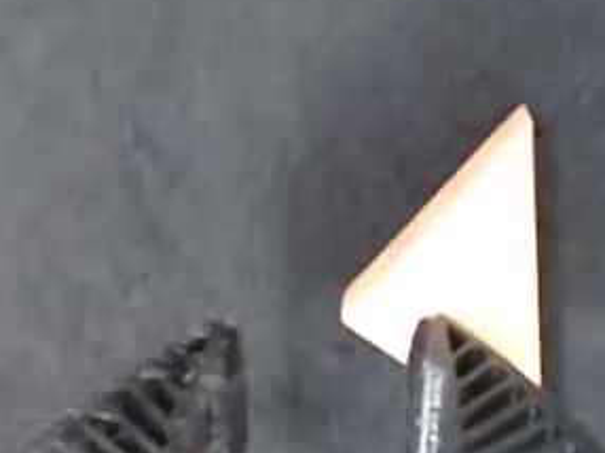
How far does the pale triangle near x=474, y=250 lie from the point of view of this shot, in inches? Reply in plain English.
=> The distance between the lens and the pale triangle near x=474, y=250 is 4.7 inches.
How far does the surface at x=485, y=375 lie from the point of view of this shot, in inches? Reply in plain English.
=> The distance between the lens and the surface at x=485, y=375 is 4.4 inches.
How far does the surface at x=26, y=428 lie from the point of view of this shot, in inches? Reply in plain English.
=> The distance between the lens and the surface at x=26, y=428 is 5.5 inches.
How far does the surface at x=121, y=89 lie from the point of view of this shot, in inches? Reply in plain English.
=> The distance between the lens and the surface at x=121, y=89 is 4.6 inches.
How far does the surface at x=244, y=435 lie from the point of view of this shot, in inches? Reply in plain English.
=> The distance between the lens and the surface at x=244, y=435 is 5.1 inches.
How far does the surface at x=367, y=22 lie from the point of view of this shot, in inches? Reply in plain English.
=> The distance between the lens and the surface at x=367, y=22 is 4.4 inches.
